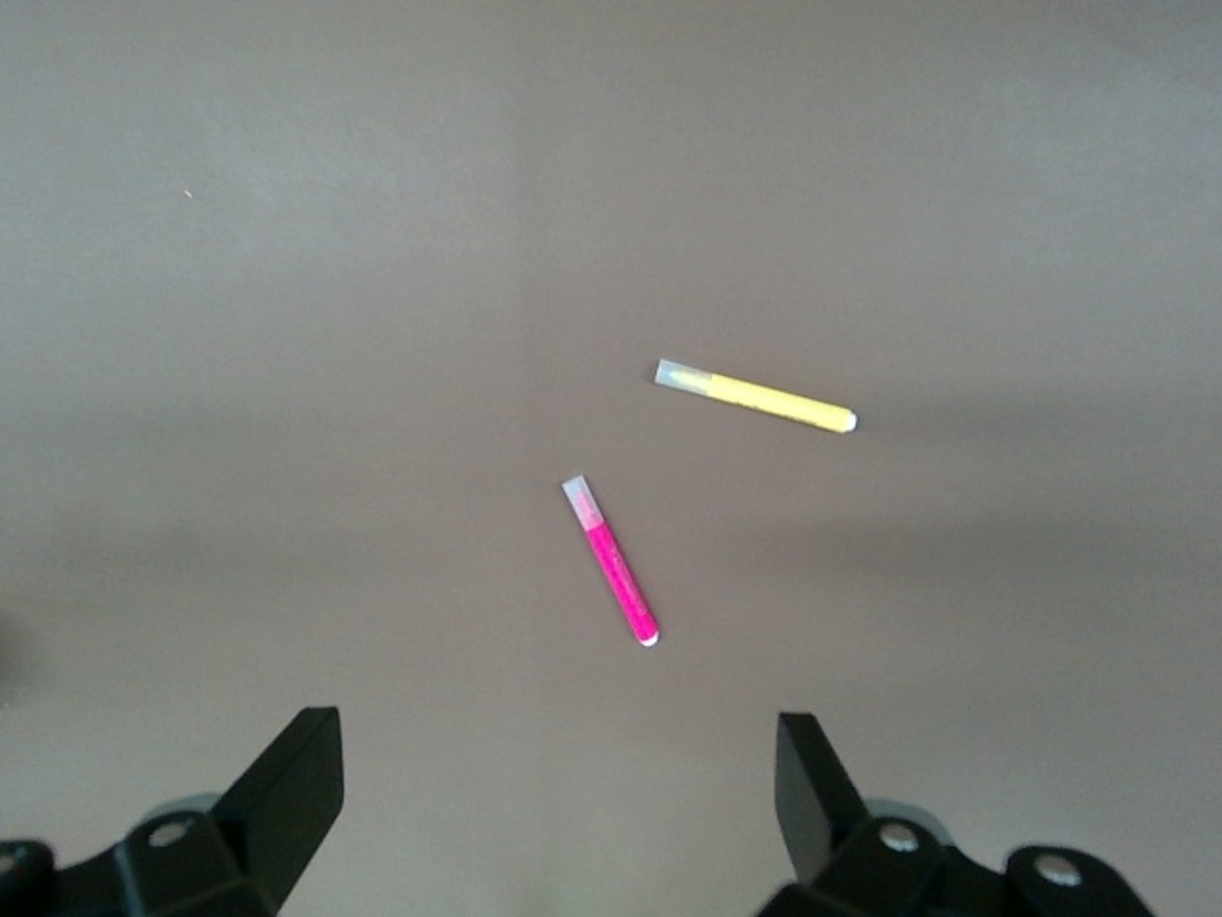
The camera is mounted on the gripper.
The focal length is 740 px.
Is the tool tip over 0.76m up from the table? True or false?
false
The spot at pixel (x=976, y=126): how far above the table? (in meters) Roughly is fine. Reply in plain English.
It's 0.00m up.
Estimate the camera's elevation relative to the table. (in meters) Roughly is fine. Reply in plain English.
It's 0.48m up.
